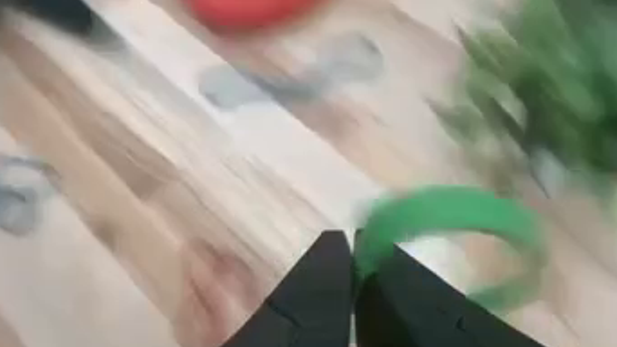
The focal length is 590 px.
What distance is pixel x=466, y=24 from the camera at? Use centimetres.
About 48.1 centimetres from the camera.
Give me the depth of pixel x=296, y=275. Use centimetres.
8.5 centimetres from the camera.
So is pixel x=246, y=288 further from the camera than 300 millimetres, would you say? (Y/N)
Y
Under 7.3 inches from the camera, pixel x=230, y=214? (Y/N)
N
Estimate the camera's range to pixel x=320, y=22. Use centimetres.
Looks like 50.3 centimetres.
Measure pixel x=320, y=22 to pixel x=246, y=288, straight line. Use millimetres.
Looks like 234 millimetres.
